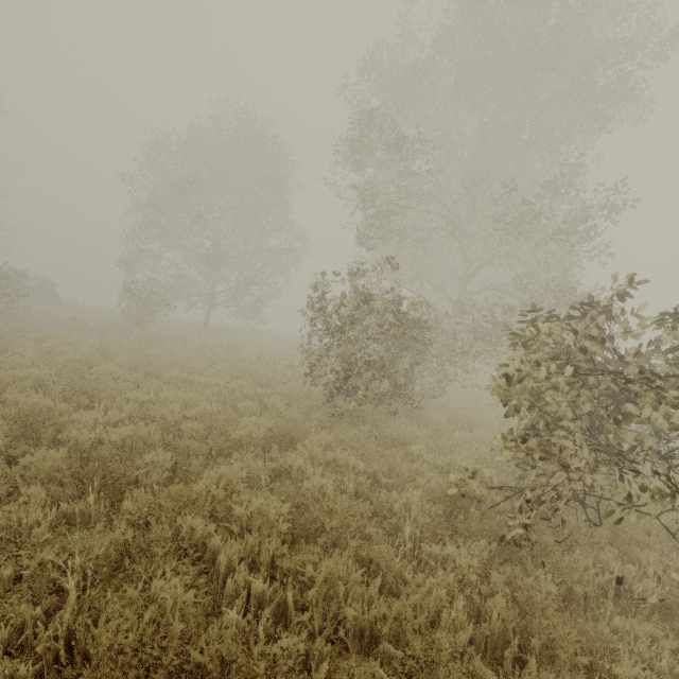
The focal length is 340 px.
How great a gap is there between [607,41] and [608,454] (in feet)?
53.4

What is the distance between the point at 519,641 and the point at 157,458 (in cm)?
471

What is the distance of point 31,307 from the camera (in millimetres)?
19984

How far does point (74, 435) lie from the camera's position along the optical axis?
513cm

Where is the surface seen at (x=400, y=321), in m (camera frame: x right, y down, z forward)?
(1.34, -0.38, 7.46)

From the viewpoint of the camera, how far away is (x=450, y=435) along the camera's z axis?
889 cm

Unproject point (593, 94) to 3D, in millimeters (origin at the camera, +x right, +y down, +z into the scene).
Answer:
(8753, -8424, 11695)

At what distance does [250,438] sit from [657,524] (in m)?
6.58

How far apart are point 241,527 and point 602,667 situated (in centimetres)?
377

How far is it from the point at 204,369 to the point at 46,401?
6.41m

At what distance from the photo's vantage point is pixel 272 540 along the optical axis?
12.2ft

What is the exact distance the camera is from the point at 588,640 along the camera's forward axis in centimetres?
310

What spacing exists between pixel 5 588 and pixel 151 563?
1198 mm

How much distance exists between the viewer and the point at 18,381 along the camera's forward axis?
24.3ft

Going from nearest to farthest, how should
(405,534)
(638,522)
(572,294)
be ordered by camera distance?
(405,534), (638,522), (572,294)

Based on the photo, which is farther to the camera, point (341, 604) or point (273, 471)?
point (273, 471)

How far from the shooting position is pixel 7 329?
1228 cm

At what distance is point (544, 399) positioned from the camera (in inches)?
168

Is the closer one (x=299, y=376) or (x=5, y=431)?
(x=5, y=431)

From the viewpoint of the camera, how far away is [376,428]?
8445mm

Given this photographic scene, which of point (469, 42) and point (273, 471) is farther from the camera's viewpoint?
point (469, 42)

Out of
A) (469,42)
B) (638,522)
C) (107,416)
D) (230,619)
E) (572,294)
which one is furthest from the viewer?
(469,42)

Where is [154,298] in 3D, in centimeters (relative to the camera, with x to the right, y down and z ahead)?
(-1143, -252, 2095)
